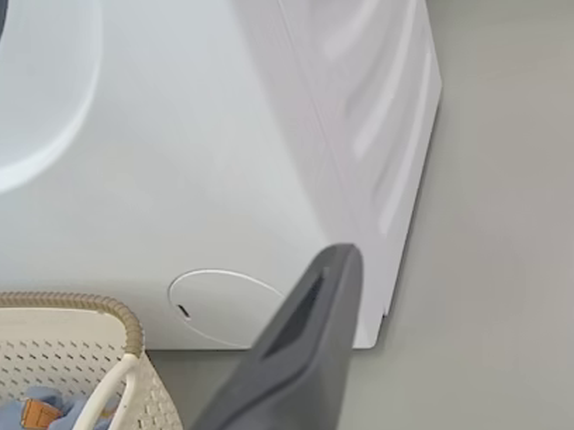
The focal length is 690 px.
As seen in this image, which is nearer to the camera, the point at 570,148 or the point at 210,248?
the point at 210,248

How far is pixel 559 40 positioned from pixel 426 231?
39.4 cm

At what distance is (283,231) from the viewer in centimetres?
52.6

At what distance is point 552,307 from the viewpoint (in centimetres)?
59.7

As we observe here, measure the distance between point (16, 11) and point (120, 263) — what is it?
21.0cm

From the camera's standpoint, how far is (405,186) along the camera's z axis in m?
0.710

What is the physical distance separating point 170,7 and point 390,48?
0.975 ft

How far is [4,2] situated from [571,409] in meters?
0.482

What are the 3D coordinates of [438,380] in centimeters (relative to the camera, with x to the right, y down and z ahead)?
(12.6, 13.9, 58.9)

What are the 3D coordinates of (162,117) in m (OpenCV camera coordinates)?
(-0.075, -0.062, 0.479)

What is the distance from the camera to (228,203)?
0.520 meters

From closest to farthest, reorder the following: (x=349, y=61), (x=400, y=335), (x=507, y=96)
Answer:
(x=349, y=61)
(x=400, y=335)
(x=507, y=96)

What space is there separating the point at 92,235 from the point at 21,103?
0.371 feet

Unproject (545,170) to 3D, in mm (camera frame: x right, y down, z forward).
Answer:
(278, -45, 729)

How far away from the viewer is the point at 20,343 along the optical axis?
0.656 meters

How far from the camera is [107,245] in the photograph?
0.592 metres

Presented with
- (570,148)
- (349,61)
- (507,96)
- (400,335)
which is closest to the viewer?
(349,61)

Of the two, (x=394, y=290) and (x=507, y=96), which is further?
(x=507, y=96)

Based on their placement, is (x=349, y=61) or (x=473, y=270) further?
(x=473, y=270)

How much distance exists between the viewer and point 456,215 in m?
0.725

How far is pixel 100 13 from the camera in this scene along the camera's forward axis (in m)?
0.437

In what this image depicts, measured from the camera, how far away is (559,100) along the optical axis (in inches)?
31.96
